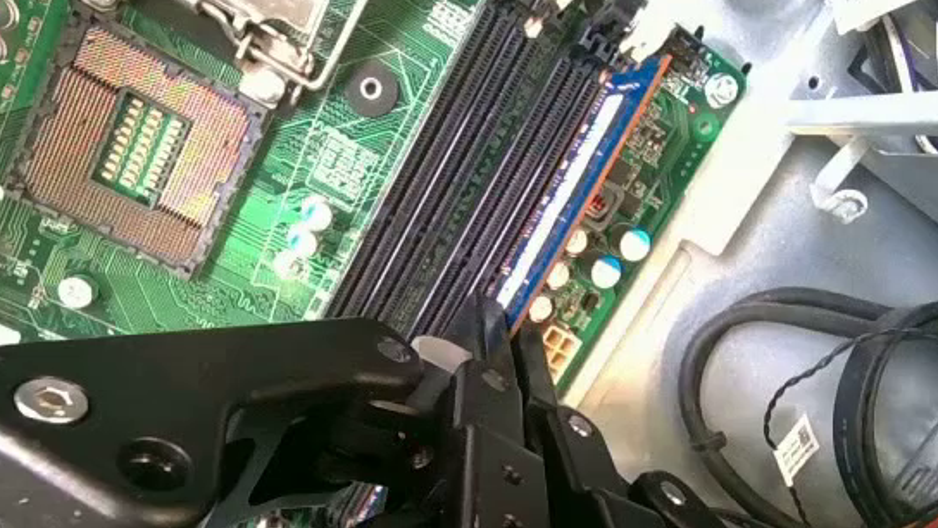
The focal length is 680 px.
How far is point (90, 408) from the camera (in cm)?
7.0
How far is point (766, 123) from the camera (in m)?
0.181
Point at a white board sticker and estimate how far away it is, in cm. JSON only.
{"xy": [797, 447], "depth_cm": 21.9}
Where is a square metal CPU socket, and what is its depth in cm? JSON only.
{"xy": [138, 147], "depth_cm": 15.0}
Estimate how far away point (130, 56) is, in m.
0.144
